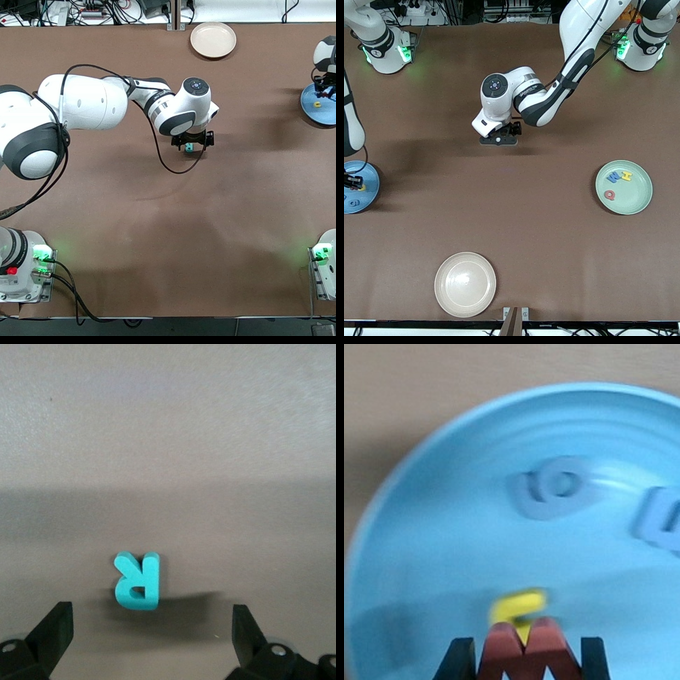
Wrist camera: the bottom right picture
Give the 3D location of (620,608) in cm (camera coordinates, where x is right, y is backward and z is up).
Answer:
(4.8, -20.7, -4.3)

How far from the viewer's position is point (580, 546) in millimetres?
202

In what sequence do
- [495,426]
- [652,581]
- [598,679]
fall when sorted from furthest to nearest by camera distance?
[652,581] → [495,426] → [598,679]

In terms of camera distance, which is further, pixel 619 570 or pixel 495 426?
pixel 619 570

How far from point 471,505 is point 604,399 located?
0.070 meters

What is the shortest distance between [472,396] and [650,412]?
7.4 centimetres

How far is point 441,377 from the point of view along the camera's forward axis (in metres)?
0.196

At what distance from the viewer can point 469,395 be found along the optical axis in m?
0.197

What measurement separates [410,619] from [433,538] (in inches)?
1.47

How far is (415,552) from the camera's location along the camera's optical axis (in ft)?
0.663

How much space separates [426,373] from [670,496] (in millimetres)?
115

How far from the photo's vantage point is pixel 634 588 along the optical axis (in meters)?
0.205

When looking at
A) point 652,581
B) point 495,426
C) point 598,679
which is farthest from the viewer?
point 652,581

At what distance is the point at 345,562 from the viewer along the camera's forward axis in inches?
8.44

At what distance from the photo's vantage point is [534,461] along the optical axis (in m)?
0.194

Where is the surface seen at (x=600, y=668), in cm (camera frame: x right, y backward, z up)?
(2.6, -13.6, -4.5)

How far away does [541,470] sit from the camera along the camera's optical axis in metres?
0.191

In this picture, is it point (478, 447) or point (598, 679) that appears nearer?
point (598, 679)

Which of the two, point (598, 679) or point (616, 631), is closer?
point (598, 679)

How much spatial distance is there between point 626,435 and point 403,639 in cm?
12.8

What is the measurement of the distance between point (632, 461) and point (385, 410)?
0.346ft

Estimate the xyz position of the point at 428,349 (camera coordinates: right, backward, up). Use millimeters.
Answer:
(-34, -194, 67)

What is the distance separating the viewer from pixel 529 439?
18.9 centimetres
